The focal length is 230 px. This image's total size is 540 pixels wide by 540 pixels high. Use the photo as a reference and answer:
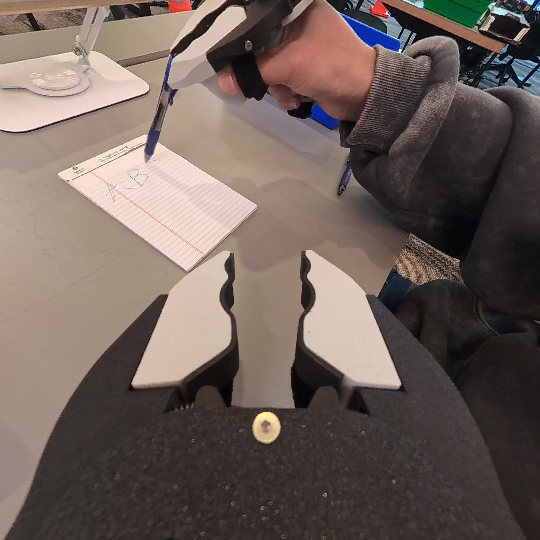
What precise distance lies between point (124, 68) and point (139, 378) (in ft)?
1.860

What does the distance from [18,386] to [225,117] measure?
1.425 ft

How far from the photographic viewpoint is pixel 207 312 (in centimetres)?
8.3

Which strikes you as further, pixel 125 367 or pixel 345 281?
pixel 345 281

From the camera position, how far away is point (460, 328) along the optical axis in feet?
1.219

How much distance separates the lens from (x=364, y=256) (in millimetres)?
295

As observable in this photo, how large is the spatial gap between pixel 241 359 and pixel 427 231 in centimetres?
27.5

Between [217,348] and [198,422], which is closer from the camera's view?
[198,422]

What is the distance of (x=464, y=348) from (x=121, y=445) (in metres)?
0.454

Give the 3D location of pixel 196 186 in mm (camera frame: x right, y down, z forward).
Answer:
(-98, -112, 303)

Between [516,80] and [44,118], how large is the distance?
4984 millimetres

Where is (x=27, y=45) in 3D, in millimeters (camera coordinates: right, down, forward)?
(-424, -391, 396)

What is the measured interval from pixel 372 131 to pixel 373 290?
0.558ft

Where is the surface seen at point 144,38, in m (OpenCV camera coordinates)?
(-0.269, -0.494, 0.484)

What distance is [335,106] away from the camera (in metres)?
0.226

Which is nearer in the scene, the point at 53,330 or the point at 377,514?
the point at 377,514

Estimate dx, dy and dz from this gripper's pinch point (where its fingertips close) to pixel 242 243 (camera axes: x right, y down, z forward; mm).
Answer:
(-32, -22, 129)

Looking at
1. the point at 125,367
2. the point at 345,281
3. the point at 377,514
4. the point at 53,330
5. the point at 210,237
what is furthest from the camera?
the point at 210,237

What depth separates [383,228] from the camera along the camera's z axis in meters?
0.326

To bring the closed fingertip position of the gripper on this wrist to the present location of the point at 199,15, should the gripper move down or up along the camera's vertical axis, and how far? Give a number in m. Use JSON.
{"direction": "up", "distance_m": 0.210}

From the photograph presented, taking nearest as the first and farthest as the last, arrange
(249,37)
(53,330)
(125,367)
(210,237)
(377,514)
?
(377,514) < (125,367) < (249,37) < (53,330) < (210,237)

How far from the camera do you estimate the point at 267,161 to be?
35.5 cm

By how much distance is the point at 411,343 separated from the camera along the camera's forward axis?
7.2 centimetres

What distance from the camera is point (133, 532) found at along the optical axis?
0.036 metres

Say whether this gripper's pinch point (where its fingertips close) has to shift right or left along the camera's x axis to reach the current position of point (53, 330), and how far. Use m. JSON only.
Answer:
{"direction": "left", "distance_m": 0.185}

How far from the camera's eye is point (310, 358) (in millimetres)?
69

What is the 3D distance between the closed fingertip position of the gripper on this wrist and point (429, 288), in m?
0.376
